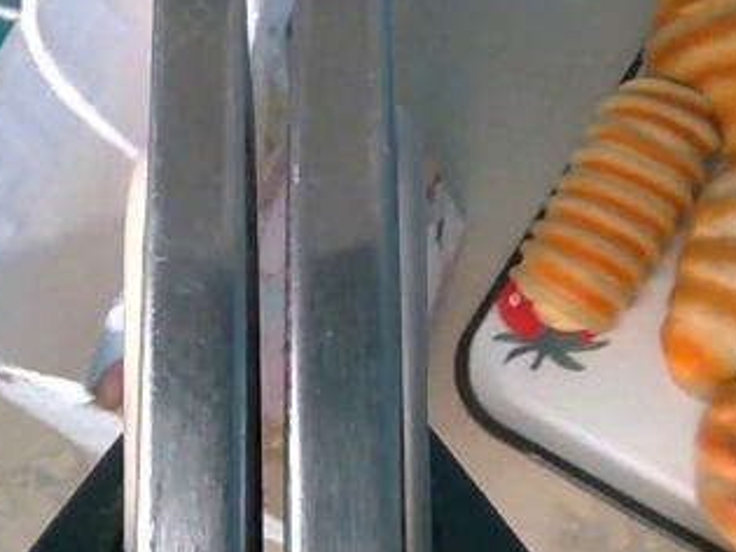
Q: In a horizontally flipped print of this photo, which half, right or left, should you tell a friend to check for the ridged croissant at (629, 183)?
[A] left [B] right
A: A
Q: If a printed copy of the photo were rotated by 180 degrees twice, where would the ridged croissant be, right or left?
[A] right [B] left
A: A
